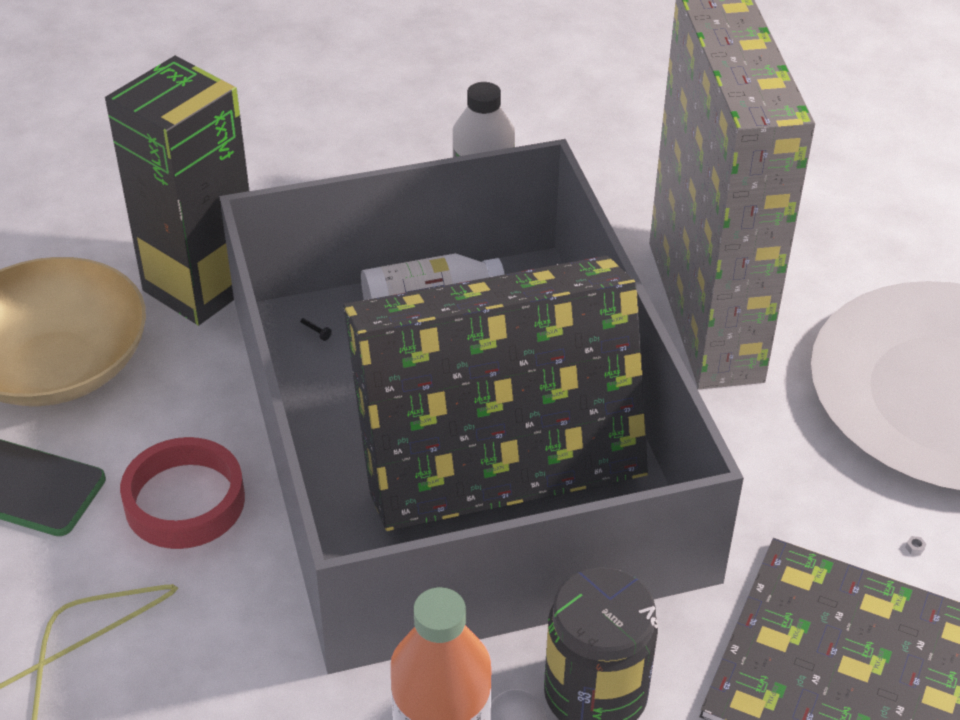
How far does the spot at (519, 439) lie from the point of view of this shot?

1.17 meters.

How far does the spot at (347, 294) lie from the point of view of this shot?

1.38 meters.

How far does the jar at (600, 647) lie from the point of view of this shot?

1.00 meters.

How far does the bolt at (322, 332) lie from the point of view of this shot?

1.34 meters.

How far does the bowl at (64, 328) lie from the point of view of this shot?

1.35 meters.

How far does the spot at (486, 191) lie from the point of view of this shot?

1.36 meters.

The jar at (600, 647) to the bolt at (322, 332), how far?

0.44 meters.

